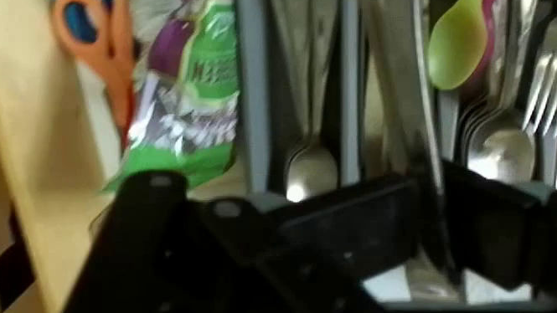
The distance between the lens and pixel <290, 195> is 0.43 m.
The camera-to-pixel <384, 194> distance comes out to 0.14 m.
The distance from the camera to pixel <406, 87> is 0.14 m.
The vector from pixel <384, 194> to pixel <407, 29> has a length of 0.04 m.
